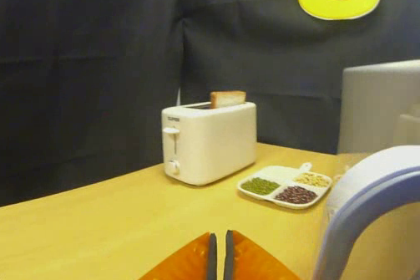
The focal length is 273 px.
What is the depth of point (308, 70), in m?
0.773
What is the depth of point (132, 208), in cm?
42.5
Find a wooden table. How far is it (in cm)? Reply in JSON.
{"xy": [86, 233], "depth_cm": 33.4}
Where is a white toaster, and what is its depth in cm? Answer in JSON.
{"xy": [207, 143], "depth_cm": 51.2}
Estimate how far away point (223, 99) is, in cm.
55.9
